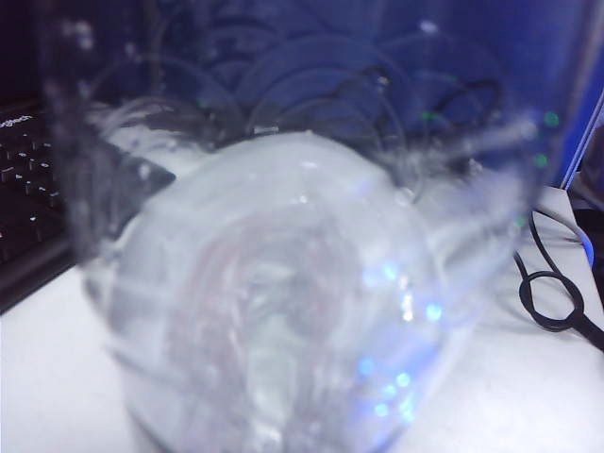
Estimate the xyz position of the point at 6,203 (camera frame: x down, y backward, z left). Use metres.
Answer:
(-0.013, -0.225, 0.159)

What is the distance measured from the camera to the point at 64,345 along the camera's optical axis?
18.4 centimetres

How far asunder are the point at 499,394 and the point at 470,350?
25mm

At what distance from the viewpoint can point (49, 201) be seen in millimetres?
239

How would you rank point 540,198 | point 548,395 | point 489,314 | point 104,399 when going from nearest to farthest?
point 104,399
point 548,395
point 489,314
point 540,198

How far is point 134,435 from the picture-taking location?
6.14 inches

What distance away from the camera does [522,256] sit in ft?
0.918

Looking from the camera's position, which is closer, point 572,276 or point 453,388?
point 453,388

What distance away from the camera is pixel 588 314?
0.795 feet

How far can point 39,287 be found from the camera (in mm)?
209

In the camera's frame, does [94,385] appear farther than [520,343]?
No

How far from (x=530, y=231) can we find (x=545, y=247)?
0.014 meters

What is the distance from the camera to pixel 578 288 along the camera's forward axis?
0.261 meters

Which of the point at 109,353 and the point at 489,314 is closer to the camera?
the point at 109,353

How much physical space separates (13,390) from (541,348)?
0.239m

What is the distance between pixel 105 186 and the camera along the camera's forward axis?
0.826 ft

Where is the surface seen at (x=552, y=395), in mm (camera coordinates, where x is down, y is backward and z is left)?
(77, -197, -111)

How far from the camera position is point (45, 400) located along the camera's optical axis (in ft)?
0.535

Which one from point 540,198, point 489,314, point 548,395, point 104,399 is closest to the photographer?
point 104,399

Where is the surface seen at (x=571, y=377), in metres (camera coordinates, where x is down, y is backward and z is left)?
(0.072, -0.207, -0.126)

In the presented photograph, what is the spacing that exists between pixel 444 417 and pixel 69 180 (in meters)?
0.241

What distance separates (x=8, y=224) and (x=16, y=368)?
80 millimetres

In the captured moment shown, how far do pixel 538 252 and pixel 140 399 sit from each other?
0.252 metres
